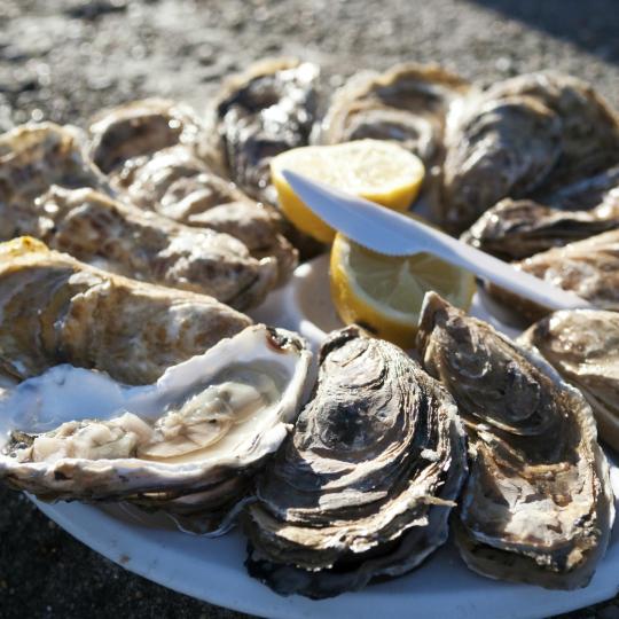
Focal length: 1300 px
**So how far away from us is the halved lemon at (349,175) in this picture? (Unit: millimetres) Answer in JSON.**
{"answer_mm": 568}

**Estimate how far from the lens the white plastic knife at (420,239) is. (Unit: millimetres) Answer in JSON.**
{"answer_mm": 537}

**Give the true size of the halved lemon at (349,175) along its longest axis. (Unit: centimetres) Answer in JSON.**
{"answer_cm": 6.5}

